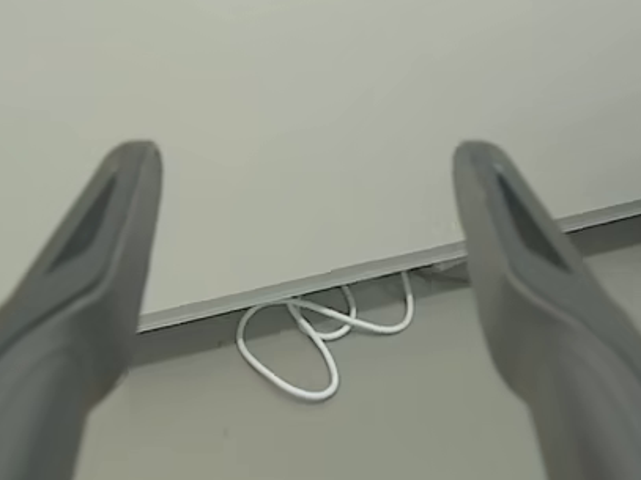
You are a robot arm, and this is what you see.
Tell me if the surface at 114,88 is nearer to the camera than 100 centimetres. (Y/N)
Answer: Y
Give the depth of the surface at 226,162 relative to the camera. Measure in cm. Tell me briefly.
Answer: The surface at 226,162 sits about 70.2 centimetres away.
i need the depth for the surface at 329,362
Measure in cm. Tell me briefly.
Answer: 81.1 centimetres or so.
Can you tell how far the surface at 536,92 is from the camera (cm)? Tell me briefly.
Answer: Somewhere near 73.9 centimetres.
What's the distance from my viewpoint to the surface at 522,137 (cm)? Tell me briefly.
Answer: 76.2 centimetres or so.
